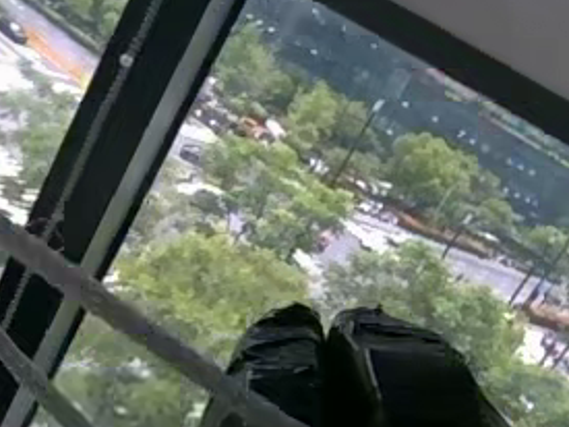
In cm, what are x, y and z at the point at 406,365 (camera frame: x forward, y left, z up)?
(7.6, -1.1, -1.4)

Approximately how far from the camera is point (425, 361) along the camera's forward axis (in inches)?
3.04

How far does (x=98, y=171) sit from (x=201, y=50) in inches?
6.21

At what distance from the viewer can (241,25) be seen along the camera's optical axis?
80.0 centimetres

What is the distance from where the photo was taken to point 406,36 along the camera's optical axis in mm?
694

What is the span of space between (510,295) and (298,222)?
0.22 meters

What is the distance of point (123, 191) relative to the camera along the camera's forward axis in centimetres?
83.9

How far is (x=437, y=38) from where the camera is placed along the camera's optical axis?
687 mm

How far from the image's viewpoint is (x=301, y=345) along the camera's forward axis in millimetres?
85

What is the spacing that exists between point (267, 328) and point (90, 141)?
0.77 meters

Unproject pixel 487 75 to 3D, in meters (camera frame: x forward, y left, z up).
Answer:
(0.693, -0.164, 0.111)

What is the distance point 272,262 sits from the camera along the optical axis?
86.2 centimetres

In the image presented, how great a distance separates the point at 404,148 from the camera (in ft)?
2.64

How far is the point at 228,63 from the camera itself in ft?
2.67

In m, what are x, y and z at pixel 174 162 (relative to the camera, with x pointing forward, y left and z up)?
(0.851, 0.113, 0.052)

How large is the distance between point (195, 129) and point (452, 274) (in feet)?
0.97
